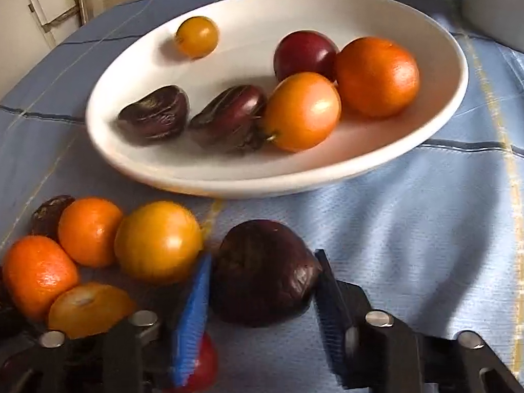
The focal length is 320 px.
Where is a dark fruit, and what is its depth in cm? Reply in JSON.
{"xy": [264, 271], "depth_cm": 10.5}
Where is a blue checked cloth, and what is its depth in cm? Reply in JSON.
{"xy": [523, 227], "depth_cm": 11.6}
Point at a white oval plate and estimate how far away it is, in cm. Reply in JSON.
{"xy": [253, 23], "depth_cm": 27.5}
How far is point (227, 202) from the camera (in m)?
0.160
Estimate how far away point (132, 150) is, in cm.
16.8
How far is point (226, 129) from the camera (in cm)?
14.4
